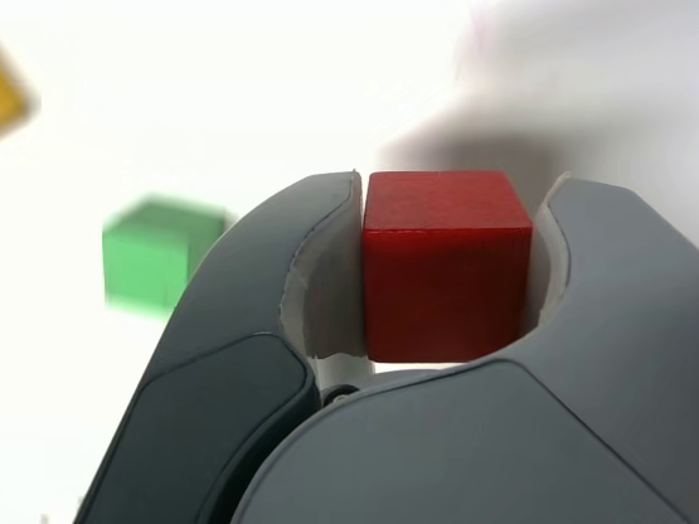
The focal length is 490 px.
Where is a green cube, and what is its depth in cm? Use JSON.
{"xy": [158, 243], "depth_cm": 20.9}
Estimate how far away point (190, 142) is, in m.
0.231
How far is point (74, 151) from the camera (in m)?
0.241
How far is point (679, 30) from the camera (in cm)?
18.6
